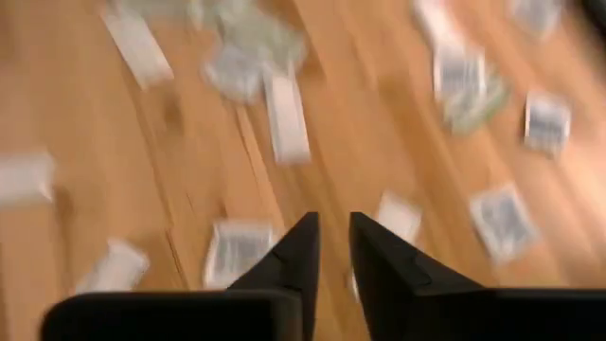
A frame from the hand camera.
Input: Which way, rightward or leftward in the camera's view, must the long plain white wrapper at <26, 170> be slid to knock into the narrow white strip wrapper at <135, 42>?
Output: rightward
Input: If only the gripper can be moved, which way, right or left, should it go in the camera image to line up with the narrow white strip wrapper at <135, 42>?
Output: left
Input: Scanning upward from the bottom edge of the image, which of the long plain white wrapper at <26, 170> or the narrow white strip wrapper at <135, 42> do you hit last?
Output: the narrow white strip wrapper
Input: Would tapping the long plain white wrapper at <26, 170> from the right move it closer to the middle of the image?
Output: no
